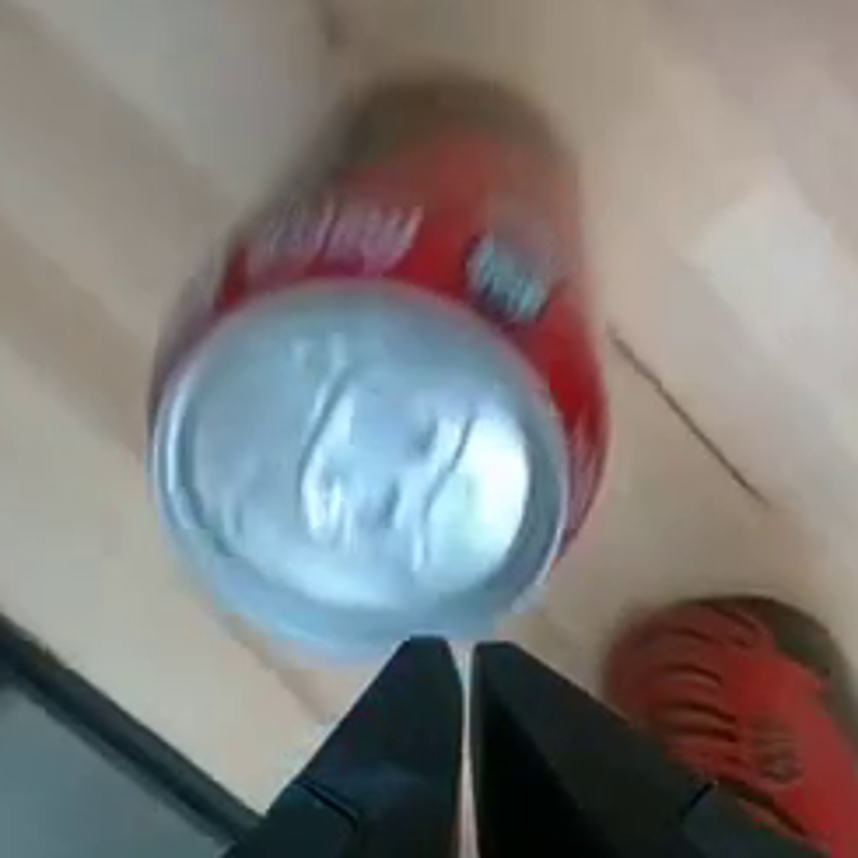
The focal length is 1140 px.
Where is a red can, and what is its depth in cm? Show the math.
Location: (379, 414)
Opposite edges: (150, 400), (598, 340)
Size in pixels = sqrt((598 - 150)**2 + (400 - 340)**2) = 452 px
Real size ~ 5.9 cm
Distance from the camera = focal length * real size / size in pixels = 1140 * 5.9 / 452 = 14.9 cm
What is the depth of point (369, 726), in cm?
8.4
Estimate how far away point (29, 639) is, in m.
0.328
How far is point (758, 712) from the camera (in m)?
0.244
